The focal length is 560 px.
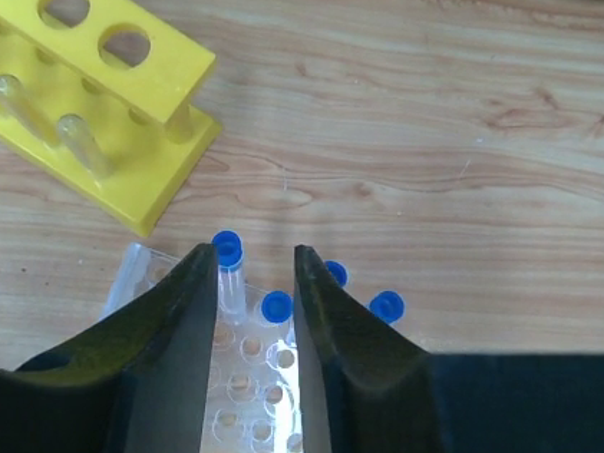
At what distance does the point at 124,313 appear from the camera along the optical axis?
0.321ft

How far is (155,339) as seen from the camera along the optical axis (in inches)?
3.37

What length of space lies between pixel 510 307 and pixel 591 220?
0.261ft

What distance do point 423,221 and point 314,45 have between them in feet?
0.419

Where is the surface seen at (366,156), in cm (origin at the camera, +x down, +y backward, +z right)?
(-4.2, -33.6, 3.8)

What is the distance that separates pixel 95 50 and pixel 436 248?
0.705 ft

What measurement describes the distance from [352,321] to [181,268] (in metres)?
0.048

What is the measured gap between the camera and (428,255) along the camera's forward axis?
0.331 metres

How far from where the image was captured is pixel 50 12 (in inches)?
12.59

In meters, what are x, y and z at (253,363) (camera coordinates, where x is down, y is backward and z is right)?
(0.073, -0.305, -0.027)

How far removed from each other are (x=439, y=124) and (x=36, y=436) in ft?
1.080

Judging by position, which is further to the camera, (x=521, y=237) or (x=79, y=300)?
(x=521, y=237)

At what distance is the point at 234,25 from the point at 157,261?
153 millimetres

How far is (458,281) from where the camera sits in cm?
33.1

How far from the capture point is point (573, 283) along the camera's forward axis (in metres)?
0.342

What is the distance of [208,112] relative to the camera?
0.325 metres

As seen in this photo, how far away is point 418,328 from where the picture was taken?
32.3 centimetres

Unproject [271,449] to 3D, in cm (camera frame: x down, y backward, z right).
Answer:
(11.6, -29.9, -1.6)

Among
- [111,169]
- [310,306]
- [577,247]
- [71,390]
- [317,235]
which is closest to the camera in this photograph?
[71,390]

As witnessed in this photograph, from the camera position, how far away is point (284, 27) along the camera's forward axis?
1.122 feet

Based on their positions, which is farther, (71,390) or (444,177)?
(444,177)

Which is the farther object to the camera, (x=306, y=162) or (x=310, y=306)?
(x=306, y=162)

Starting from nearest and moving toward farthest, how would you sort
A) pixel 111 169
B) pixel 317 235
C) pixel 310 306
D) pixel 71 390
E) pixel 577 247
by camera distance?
pixel 71 390
pixel 310 306
pixel 111 169
pixel 317 235
pixel 577 247
